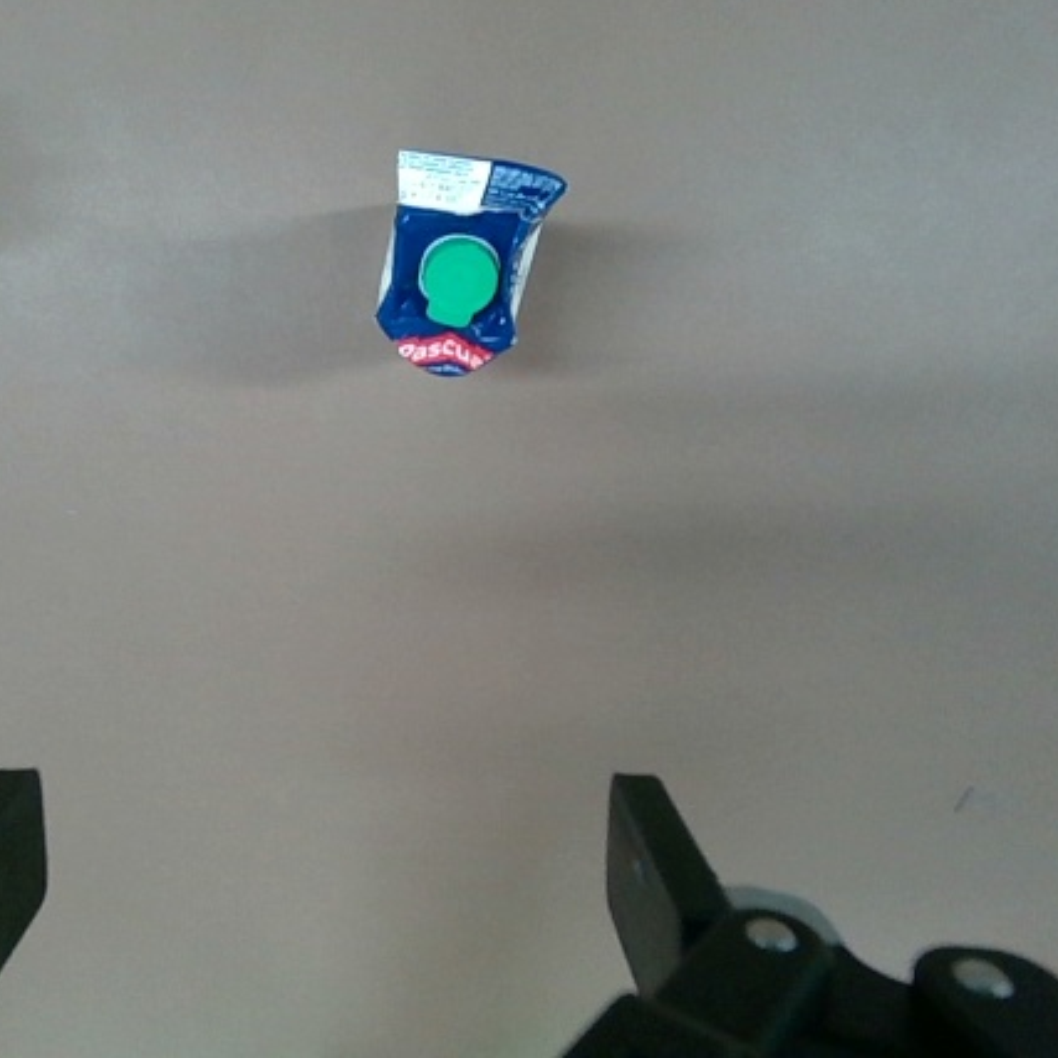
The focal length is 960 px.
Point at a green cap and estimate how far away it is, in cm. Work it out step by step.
Location: (459, 276)
Endpoints: (453, 325), (463, 236)
Size in the image = sqrt((463 - 453)^2 + (325 - 236)^2) = 90 px
Physical size: about 3.6 cm
Depth = focal length * physical size / size in the image = 960 * 3.6 / 90 = 38.4 cm
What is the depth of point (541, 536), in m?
0.604
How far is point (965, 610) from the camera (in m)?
0.611
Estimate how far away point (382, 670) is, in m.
0.621
